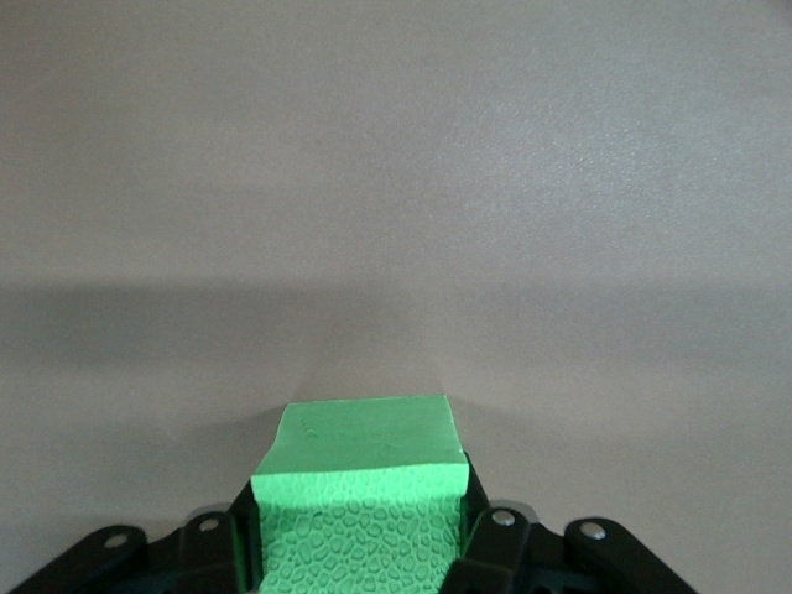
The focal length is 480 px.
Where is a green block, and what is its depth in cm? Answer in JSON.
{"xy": [359, 483], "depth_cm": 12.5}
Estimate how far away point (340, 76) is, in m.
0.17
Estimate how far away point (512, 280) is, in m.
0.18
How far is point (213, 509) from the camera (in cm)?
18.2
